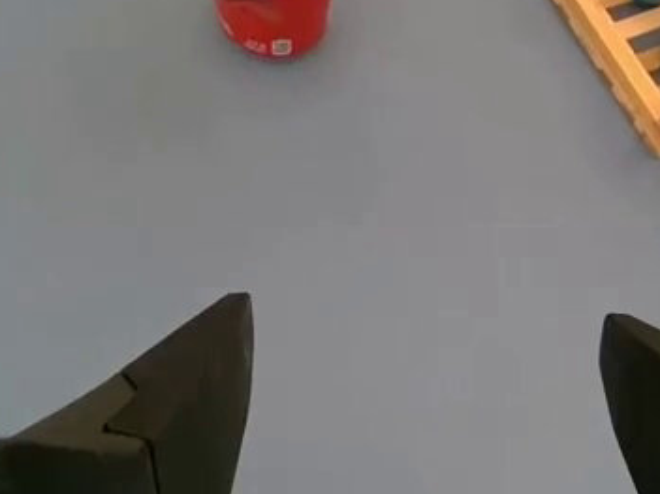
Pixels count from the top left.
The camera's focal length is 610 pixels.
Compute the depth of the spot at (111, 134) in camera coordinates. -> Approx. 334 millimeters.
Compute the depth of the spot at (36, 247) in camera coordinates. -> Approx. 311 millimeters.
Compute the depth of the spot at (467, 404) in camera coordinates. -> Approx. 309 millimeters.
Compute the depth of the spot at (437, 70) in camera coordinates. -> Approx. 373 millimeters.
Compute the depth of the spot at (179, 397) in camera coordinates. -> Approx. 66 millimeters.
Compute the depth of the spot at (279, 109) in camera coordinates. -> Approx. 351 millimeters.
